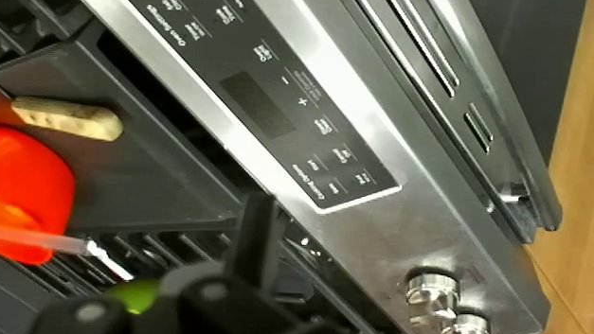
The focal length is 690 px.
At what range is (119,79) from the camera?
50.4cm

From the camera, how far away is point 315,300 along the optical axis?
732 mm

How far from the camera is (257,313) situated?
0.111 m

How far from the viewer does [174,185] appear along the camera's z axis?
0.606 m

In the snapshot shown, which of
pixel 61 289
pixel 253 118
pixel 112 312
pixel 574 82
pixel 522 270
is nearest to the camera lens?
pixel 112 312

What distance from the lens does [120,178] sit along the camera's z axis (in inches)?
25.12

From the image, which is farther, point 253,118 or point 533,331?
point 533,331

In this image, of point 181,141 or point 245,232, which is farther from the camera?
point 181,141

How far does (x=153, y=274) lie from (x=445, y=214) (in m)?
0.389

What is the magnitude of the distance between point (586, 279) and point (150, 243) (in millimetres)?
661

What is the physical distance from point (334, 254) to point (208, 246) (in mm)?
129

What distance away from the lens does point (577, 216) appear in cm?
102.5

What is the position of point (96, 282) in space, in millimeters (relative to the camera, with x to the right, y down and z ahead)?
(-255, 148, 908)

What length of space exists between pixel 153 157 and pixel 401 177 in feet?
0.663

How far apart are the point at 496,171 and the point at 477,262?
12.6 centimetres

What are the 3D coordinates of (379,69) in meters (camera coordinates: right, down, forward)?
(0.060, -0.071, 0.503)

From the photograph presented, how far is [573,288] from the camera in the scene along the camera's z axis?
99.0cm

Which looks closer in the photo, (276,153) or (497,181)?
(276,153)

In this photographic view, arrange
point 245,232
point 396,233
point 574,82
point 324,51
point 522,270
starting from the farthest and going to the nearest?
point 574,82 > point 522,270 > point 396,233 > point 324,51 > point 245,232

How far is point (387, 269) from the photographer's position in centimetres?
64.2

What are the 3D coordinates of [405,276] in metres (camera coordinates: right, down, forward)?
(0.101, 0.102, 0.642)

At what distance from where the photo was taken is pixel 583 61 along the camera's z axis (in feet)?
3.599

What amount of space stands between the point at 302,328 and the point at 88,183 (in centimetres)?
61.1
